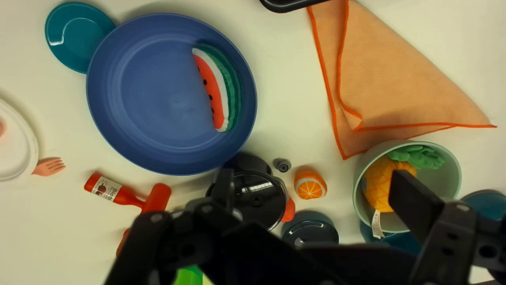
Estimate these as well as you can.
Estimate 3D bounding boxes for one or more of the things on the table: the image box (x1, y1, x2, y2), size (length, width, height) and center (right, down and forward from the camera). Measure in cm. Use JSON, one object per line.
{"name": "toy orange half", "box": [294, 171, 327, 200], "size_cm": [5.2, 4.2, 4.4], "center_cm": [10.1, 7.1, 52.3]}

